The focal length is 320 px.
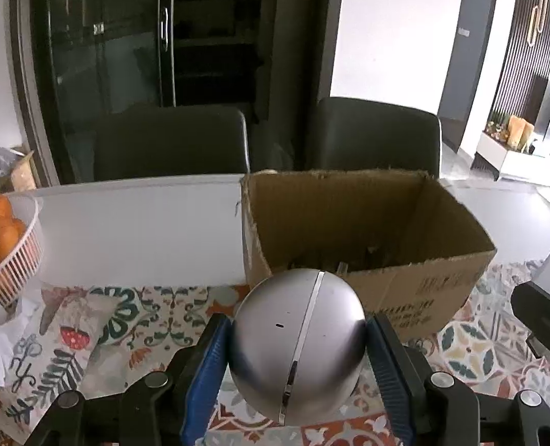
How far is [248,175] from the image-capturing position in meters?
0.320

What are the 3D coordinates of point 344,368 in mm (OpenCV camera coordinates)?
(24, 51, 100)

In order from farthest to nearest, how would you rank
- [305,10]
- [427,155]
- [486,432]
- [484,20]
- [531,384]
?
1. [484,20]
2. [305,10]
3. [427,155]
4. [531,384]
5. [486,432]

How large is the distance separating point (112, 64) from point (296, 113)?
98.8 cm

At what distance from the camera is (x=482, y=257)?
0.247m

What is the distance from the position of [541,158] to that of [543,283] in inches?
117.33

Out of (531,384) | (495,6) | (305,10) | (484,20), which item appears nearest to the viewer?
(531,384)

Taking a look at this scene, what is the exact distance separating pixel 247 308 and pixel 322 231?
0.278m

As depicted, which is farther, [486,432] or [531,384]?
[531,384]

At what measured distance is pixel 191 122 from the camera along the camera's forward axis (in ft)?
2.091

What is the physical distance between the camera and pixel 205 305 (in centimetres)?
37.6

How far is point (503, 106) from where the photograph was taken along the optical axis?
2120 millimetres

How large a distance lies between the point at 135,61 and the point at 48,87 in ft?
1.708

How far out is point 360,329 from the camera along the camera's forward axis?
109 millimetres

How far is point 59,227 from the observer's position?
0.486 metres

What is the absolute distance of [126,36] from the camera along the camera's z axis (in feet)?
3.803

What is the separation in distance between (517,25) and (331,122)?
8.045ft

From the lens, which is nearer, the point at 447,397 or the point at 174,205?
the point at 447,397

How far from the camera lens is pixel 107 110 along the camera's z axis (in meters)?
1.374

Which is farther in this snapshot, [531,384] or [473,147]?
[473,147]

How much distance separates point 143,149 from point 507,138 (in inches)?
106.85

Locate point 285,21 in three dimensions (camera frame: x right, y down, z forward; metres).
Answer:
(0.034, -0.982, 1.304)

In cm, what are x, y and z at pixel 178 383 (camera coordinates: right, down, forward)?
(-2.7, 4.3, 7.5)
